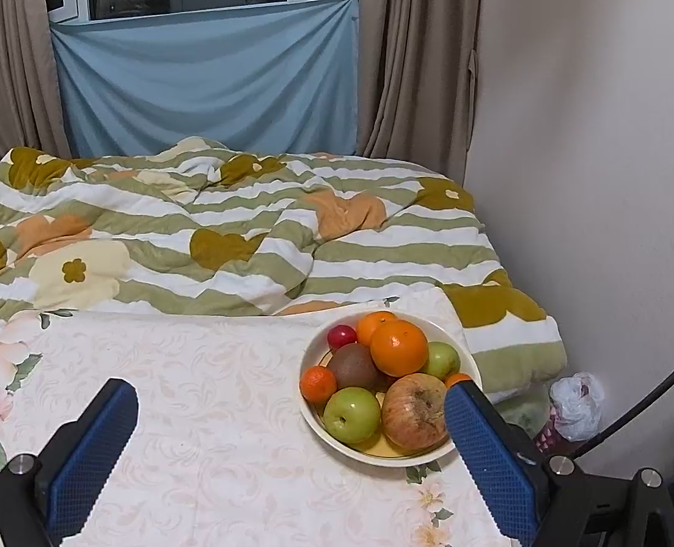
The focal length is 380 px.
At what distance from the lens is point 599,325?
0.714m

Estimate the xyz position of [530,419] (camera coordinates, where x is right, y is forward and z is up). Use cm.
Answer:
(41.0, 66.1, -29.5)

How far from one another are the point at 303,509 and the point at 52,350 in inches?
14.81

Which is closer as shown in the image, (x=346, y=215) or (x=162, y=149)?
(x=346, y=215)

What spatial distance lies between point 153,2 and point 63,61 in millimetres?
481

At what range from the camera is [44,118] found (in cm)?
110.8

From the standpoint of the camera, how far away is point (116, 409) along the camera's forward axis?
3.37 inches

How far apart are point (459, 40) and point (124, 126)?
144.3cm

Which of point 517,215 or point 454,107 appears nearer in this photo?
point 517,215

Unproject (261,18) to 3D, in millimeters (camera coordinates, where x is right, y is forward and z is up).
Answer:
(-260, 1206, 1007)

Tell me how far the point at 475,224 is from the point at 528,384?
0.526 m

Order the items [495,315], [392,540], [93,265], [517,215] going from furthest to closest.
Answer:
[517,215], [93,265], [495,315], [392,540]

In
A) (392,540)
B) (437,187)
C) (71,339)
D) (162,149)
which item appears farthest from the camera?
(162,149)

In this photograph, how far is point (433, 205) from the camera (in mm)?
1093

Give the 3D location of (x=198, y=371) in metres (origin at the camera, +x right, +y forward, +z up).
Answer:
(-0.155, 0.395, -0.112)

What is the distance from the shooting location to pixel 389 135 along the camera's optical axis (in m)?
1.422

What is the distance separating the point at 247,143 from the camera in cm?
153.2

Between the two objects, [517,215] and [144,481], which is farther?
[517,215]

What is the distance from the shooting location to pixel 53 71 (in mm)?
1007

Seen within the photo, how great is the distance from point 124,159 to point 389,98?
41.40 inches

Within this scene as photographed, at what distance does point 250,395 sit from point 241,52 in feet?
4.568

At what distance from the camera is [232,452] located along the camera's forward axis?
326mm

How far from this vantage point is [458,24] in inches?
44.53
